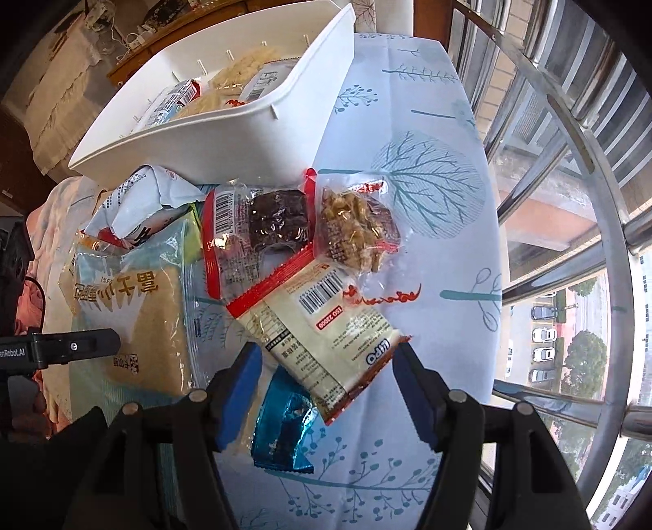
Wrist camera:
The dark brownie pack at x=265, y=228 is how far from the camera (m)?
0.153
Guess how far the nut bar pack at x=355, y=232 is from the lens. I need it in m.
0.135
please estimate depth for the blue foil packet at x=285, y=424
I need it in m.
0.121
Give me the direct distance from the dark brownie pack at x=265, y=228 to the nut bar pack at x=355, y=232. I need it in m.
0.058
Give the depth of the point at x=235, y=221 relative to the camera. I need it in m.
0.161
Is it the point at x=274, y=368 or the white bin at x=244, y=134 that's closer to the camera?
white bin at x=244, y=134
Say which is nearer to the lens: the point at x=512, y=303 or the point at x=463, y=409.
point at x=463, y=409
